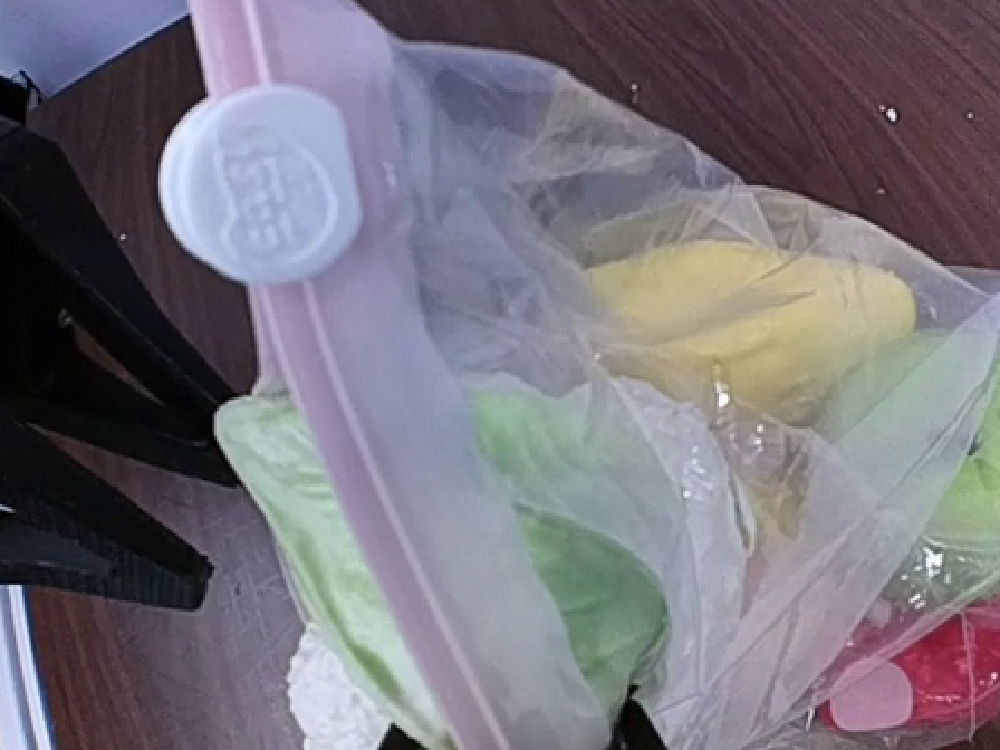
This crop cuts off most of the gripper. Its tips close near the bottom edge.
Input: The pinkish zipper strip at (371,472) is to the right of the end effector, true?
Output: No
